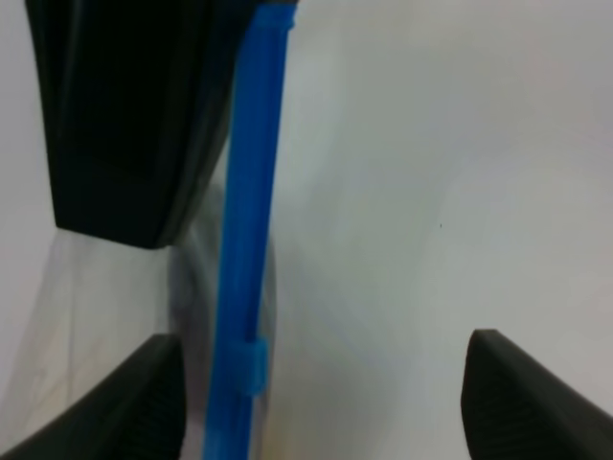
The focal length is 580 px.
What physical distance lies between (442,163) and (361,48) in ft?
0.16

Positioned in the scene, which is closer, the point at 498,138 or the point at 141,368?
the point at 141,368

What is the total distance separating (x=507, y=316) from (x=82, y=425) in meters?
0.11

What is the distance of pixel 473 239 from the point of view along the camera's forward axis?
16.3cm

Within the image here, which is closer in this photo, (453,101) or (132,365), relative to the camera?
(132,365)

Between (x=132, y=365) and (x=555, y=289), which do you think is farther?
(x=555, y=289)

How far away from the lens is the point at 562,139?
153 mm

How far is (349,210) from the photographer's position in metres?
0.19

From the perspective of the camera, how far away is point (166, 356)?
0.386 ft

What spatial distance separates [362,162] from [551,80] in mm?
59

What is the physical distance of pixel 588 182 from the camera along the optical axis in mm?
148

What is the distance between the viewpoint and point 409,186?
17.7cm

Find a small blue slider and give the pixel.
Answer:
(251,369)

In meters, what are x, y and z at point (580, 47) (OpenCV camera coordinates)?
(0.071, -0.049, 0.154)

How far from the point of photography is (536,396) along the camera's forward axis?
0.10m

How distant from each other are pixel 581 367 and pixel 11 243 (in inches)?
9.70

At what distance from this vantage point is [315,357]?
18.9 cm

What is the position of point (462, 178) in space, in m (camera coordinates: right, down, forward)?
(0.043, -0.016, 0.167)
